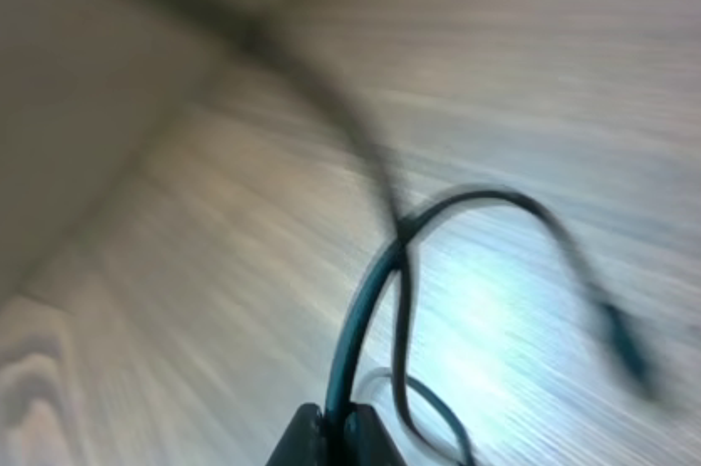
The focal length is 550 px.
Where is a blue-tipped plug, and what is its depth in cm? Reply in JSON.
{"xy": [629, 349], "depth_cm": 25.9}
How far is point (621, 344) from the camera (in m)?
0.262
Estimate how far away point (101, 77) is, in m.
0.641
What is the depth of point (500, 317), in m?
0.304
